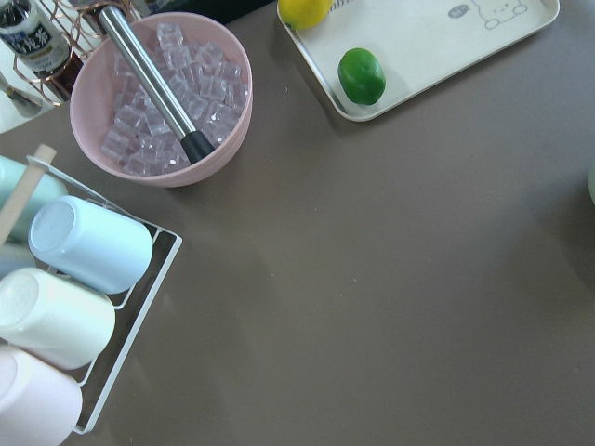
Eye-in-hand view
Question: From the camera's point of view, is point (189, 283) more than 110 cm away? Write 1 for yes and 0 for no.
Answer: 0

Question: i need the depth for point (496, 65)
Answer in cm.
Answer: 52.4 cm

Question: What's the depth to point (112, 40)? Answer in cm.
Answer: 46.6 cm

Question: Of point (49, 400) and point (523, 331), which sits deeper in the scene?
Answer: point (523, 331)

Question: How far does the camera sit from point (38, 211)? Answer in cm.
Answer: 39.8 cm

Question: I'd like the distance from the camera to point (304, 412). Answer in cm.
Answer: 44.0 cm

